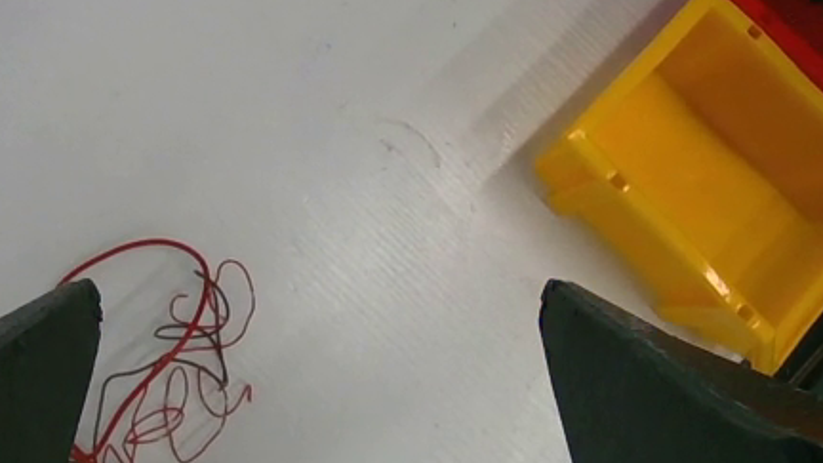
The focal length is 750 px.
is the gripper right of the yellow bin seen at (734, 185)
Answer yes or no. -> No.
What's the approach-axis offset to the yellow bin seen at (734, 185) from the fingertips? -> 214 mm.
